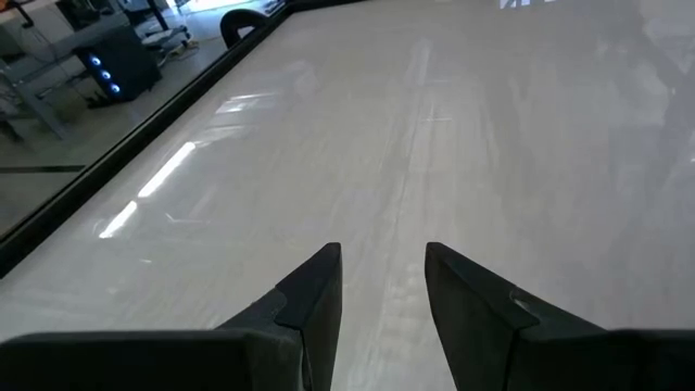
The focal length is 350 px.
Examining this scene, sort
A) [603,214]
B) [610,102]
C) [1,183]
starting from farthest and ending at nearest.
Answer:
[1,183] → [610,102] → [603,214]

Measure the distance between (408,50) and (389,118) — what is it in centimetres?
21.1

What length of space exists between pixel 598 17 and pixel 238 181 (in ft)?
1.628

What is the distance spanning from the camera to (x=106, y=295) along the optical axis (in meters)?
0.252

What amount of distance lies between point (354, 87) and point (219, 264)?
284 millimetres

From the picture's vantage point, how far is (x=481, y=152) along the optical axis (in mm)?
281

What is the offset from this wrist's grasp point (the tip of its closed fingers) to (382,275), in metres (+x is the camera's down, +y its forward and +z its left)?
(0.026, 0.099, -0.009)

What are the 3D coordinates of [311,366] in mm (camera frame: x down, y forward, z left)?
(31, 65, 7)

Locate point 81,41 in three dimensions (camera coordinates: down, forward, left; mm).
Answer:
(-1098, 2427, 1875)

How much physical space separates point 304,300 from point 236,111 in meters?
0.452

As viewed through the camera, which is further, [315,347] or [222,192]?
[222,192]

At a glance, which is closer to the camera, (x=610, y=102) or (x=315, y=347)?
(x=315, y=347)

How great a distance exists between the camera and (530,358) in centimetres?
5.4

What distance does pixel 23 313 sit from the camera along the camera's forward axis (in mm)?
258

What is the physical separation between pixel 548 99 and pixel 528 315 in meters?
0.319

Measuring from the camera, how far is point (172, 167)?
0.392 metres

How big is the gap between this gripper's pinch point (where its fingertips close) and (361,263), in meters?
0.112

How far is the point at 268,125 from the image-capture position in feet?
1.365

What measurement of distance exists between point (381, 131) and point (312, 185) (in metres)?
0.091

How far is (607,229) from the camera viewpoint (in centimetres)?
19.8

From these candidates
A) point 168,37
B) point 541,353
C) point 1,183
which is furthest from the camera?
point 168,37

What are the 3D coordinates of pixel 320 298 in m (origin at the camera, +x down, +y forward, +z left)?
(0.020, 0.073, 0.006)

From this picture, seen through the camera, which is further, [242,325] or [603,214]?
[603,214]

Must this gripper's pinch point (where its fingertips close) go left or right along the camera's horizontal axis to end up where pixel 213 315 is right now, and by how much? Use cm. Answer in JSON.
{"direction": "left", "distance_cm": 9.5}

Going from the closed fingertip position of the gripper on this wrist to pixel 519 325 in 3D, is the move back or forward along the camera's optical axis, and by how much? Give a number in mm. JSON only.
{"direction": "back", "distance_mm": 50}

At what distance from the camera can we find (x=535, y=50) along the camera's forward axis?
40.7 centimetres

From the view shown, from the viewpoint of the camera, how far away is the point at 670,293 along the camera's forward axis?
0.163 metres
